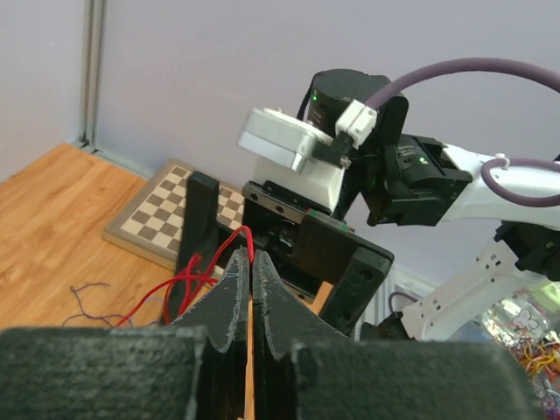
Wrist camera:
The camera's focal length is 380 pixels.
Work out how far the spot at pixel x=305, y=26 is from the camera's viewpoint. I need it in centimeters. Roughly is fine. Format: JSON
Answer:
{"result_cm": 69}
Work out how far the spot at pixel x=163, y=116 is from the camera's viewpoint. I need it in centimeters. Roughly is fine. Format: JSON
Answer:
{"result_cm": 84}
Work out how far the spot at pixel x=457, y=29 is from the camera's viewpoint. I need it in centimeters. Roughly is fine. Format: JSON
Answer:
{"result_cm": 65}
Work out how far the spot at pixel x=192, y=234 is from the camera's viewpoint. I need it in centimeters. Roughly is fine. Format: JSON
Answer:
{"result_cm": 27}
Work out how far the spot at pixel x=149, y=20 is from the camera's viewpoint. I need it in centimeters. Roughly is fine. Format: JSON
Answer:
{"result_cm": 73}
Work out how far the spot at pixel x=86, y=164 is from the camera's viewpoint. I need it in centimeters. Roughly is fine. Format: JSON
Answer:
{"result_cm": 81}
